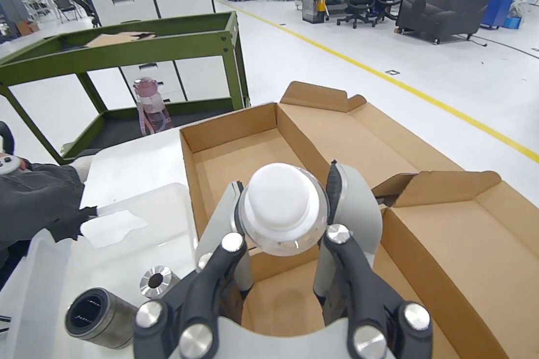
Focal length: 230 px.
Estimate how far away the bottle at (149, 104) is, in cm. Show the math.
True span: about 9.4 cm
Opposite edges: (138, 109), (162, 100)
Span in pixels = sqrt((162 - 138)^2 + (109 - 100)^2) = 26 px
Distance from the camera = focal length * true span / span in pixels = 230 * 9.4 / 26 = 83.2 cm
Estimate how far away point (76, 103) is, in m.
2.118
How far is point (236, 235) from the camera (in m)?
0.091
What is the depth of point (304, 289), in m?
0.301
